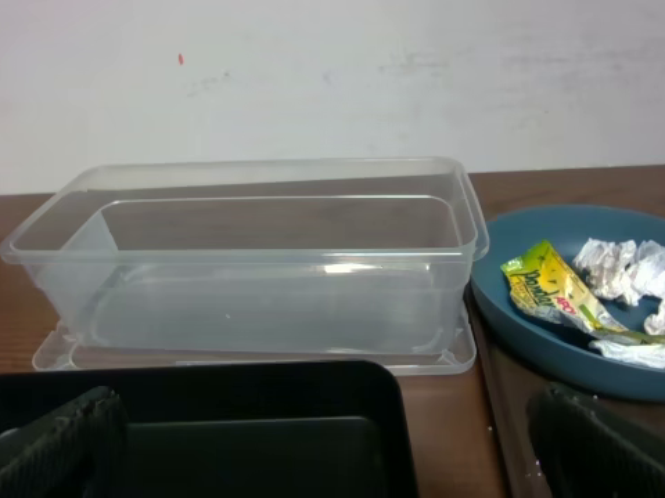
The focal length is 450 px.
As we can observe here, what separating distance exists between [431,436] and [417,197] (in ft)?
0.613

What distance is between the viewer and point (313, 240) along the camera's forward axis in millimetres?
414

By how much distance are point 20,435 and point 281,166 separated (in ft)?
1.076

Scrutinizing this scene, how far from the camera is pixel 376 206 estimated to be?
15.17 inches

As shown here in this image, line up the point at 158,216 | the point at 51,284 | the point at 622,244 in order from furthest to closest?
the point at 158,216
the point at 622,244
the point at 51,284

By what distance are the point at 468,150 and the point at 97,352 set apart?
48.8 centimetres

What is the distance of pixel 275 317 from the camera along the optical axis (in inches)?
12.23

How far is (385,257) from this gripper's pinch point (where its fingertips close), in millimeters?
173

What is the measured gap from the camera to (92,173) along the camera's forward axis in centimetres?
38.8

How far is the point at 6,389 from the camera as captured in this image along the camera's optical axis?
27.6 cm

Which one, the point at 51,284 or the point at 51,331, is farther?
the point at 51,331

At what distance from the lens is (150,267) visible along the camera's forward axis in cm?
29.0

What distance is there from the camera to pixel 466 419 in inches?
11.11

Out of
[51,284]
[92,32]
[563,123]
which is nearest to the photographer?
[51,284]

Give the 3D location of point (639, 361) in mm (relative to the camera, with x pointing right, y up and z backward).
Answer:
(192, -71, -282)

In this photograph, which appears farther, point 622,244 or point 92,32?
point 92,32

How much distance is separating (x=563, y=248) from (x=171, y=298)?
1.094ft

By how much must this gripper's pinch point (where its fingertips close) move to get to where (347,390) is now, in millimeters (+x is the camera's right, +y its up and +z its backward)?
(12, -54, -182)

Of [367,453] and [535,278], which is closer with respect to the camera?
[367,453]

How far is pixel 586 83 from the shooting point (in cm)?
54.9

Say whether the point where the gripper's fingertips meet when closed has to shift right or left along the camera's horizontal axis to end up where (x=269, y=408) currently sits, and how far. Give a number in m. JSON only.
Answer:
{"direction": "left", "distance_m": 0.037}

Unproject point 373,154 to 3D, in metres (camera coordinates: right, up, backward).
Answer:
(0.054, 0.126, -0.602)

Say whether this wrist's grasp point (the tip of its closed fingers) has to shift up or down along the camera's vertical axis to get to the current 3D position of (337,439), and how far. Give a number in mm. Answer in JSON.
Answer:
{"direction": "down", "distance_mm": 82}

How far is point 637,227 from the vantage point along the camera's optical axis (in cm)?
38.3

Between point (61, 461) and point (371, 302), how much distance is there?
230mm

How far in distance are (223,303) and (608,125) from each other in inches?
21.26

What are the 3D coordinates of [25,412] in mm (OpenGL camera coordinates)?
(-200, -107, -286)
